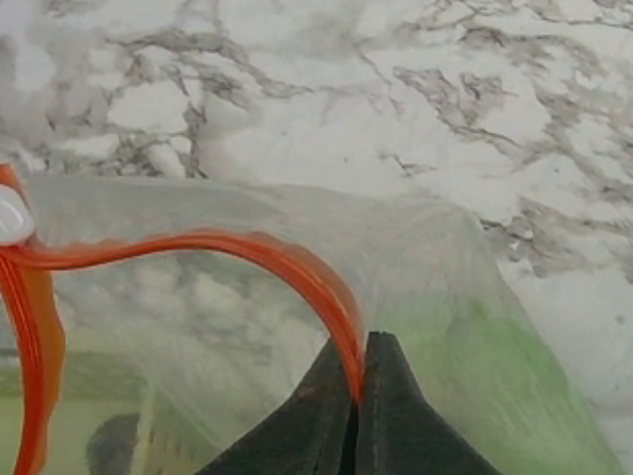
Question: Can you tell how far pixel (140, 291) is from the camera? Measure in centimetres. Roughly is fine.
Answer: approximately 46 cm

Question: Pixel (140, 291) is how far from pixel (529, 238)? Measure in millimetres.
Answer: approximately 216 mm

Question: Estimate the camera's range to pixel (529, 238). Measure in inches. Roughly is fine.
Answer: approximately 16 in

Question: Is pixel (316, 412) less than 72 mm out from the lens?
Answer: no

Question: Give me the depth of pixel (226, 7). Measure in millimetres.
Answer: approximately 542 mm

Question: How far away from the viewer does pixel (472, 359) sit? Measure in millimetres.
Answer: approximately 392 mm

